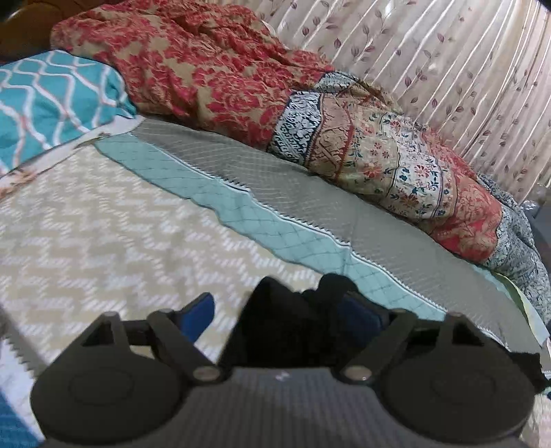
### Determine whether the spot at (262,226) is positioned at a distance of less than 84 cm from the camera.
Yes.

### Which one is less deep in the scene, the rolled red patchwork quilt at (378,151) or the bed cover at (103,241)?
The bed cover.

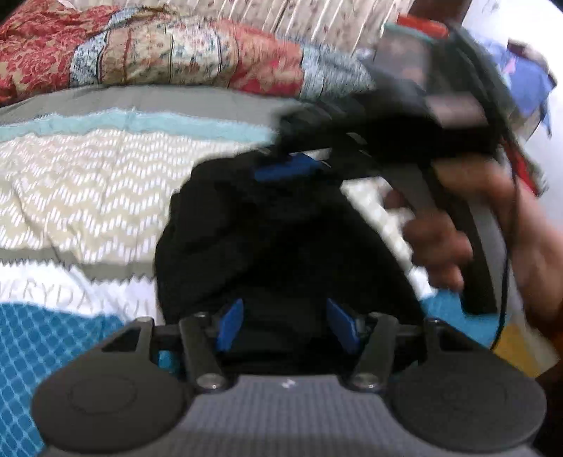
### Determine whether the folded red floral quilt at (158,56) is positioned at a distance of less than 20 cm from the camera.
No.

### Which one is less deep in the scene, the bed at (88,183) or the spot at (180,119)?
The bed at (88,183).

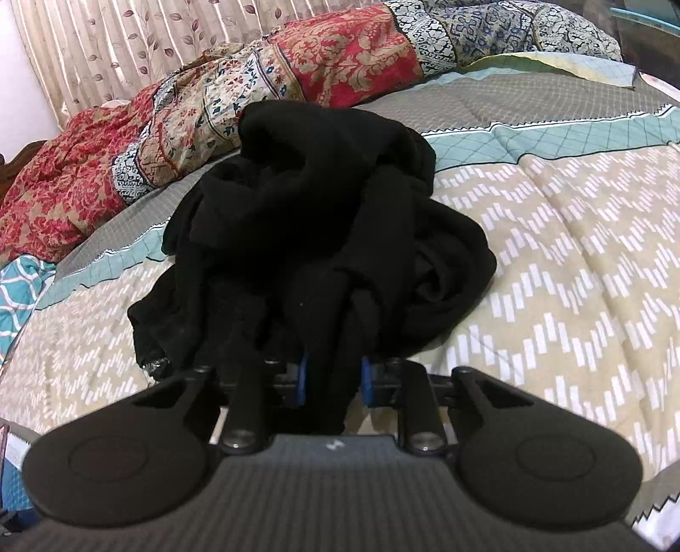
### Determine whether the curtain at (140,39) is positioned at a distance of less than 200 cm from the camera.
Yes.

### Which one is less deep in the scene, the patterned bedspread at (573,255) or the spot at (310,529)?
The spot at (310,529).

